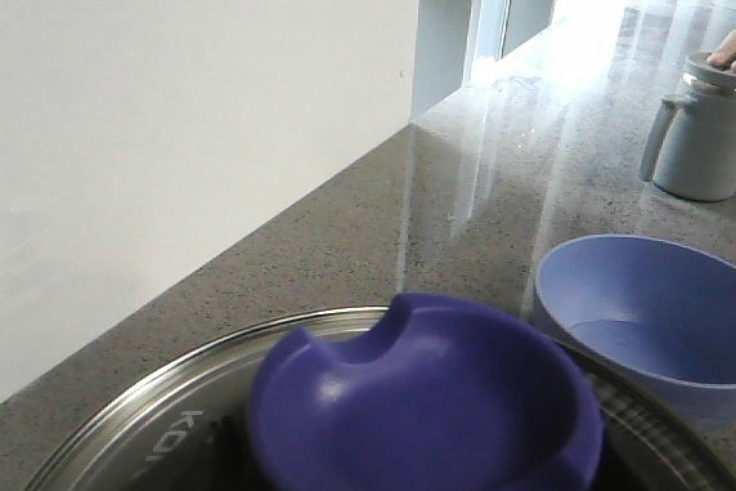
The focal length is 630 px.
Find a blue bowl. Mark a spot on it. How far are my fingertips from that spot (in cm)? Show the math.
Where the fingertips would meet: pixel (410, 464), depth ≈ 11.6 cm
Blue bowl: pixel (435, 434), depth ≈ 11.4 cm
Ahead = object depth − fingertip depth = 11.4 − 11.6 = -0.2 cm
Right of the fingertips ≈ 0.5 cm
Down from the fingertips ≈ -0.6 cm
Total distance = √(ahead² + right² + down²) = √((-0.2)² + 0.5² + (-0.6)²) = 0.8 cm
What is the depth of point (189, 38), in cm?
39.2
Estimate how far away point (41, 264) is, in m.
0.34
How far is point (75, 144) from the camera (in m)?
0.34
